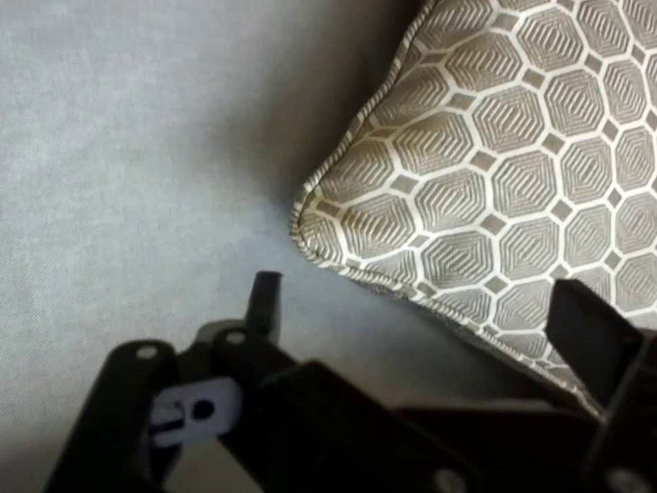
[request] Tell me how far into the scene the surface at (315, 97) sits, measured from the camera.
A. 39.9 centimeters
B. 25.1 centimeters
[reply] A.
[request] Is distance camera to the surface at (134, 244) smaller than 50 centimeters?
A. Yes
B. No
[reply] A.
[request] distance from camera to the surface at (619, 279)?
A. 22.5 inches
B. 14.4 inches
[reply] B.
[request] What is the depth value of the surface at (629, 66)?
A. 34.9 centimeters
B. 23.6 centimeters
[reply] A.
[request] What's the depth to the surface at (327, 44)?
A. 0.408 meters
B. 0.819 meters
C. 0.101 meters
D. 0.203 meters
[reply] A.
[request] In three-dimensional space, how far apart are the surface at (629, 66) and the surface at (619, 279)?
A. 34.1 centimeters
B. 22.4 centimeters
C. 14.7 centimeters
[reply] C.
